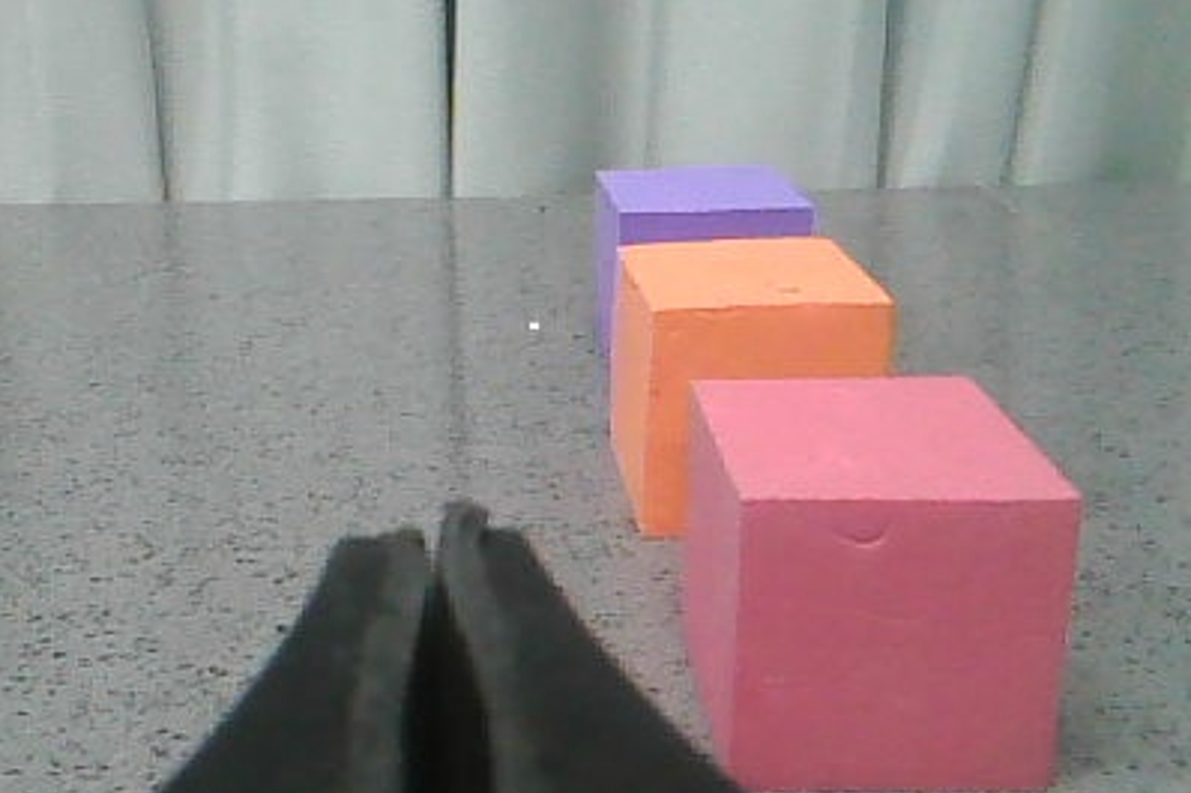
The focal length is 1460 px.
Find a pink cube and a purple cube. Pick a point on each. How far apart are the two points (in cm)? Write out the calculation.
Pink cube: pixel (881, 537), depth ≈ 26.0 cm
Purple cube: pixel (653, 204), depth ≈ 46.7 cm
Offset in the image plane ≈ 7.1 cm
Depth offset = 46.7 - 26.0 = 20.7 cm
Total distance = √(offset in the image plane² + depth offset²) = √(7.1² + 20.7²) = 21.9 cm
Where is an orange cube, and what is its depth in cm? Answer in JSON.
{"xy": [746, 309], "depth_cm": 36.0}
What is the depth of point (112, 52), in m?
0.723
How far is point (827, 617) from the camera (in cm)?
26.6
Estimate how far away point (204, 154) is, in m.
0.746
